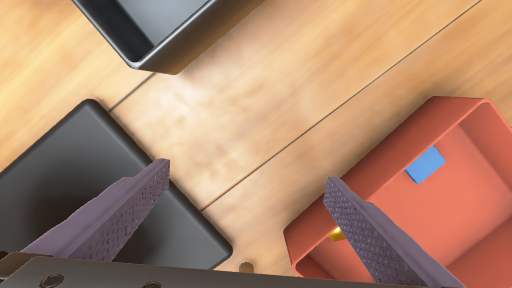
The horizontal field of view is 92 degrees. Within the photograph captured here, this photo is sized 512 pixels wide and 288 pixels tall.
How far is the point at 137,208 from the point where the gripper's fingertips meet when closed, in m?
0.09

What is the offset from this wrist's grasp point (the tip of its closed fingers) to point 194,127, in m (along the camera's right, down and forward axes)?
(-0.057, -0.048, 0.050)

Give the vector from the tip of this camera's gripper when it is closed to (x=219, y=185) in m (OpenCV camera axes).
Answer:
(-0.034, 0.014, 0.065)

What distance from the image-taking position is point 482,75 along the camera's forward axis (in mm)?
256

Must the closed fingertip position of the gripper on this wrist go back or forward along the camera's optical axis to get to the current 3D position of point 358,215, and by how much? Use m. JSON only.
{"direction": "back", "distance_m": 0.056}

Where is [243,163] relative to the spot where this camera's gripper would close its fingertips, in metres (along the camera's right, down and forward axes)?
(-0.008, -0.010, 0.061)

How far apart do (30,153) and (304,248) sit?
0.27m

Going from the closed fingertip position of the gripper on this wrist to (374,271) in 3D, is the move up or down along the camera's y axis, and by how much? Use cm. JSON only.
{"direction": "down", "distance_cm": 3.4}

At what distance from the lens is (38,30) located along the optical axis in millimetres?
230

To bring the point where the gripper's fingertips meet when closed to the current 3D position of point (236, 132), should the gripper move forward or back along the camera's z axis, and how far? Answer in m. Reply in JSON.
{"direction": "forward", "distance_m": 0.053}

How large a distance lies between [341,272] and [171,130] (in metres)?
0.26

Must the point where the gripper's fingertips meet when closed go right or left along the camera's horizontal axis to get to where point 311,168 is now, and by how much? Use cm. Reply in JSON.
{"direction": "right", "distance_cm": 6.6}

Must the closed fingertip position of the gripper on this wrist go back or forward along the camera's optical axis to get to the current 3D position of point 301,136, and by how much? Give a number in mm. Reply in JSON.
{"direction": "forward", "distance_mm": 57}

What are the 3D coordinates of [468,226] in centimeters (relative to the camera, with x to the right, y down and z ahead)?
(24.8, 9.6, 29.1)

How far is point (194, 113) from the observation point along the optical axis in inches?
9.94

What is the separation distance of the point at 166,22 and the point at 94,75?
8.7 centimetres

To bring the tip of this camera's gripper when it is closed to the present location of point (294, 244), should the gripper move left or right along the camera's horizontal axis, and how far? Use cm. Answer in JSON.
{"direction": "right", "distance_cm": 4.4}

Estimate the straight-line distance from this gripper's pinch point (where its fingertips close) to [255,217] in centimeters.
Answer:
9.2

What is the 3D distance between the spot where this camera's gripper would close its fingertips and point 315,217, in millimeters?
92

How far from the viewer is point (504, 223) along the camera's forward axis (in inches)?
11.29
